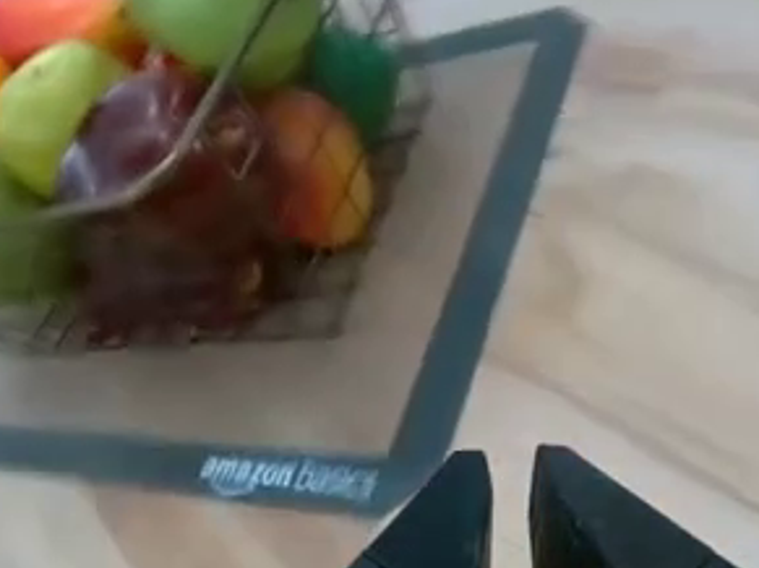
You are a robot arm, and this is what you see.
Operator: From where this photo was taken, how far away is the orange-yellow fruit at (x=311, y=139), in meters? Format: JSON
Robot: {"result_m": 0.362}
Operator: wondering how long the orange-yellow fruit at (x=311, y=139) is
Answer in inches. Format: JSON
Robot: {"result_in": 2.7}
